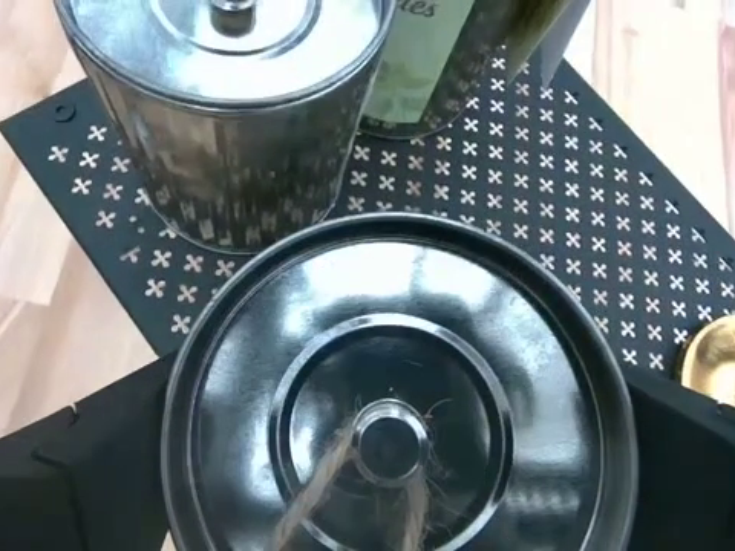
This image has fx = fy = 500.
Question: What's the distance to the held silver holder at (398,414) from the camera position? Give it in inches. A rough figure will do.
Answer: 3 in

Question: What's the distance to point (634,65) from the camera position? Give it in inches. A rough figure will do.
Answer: 17 in

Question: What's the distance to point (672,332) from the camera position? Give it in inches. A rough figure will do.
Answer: 8 in

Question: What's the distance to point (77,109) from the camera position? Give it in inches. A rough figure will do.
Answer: 7 in

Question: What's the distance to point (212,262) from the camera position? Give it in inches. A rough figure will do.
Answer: 7 in

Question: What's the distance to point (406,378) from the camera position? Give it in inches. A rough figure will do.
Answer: 3 in

